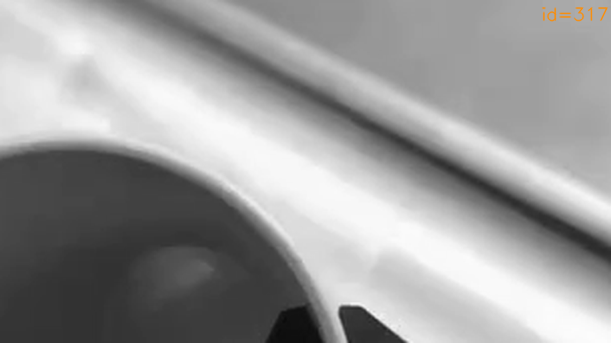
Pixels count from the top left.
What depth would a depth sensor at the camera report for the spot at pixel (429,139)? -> 50 cm.
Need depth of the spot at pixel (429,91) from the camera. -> 154 cm.
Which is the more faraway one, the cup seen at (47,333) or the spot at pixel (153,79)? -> The spot at pixel (153,79).
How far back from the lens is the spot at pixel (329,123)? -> 52 cm.
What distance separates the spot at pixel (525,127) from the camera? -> 146 cm.
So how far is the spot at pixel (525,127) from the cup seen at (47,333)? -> 144 cm.
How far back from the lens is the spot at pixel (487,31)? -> 162 cm.
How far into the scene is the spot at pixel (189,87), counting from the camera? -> 56 cm.
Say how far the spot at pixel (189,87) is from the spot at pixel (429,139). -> 21 cm.
